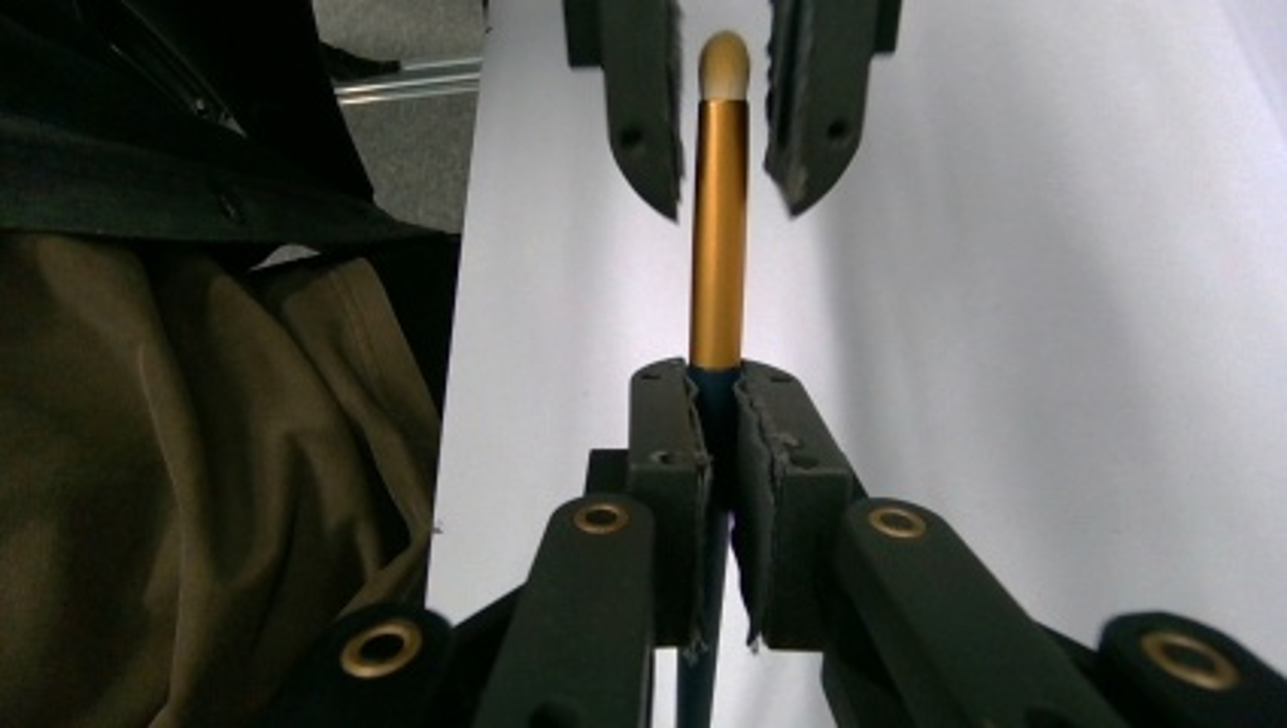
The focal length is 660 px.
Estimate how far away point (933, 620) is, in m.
0.05
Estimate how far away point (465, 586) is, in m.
0.18
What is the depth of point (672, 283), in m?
0.21
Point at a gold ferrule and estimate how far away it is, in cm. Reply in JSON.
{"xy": [720, 113], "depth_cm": 8.4}
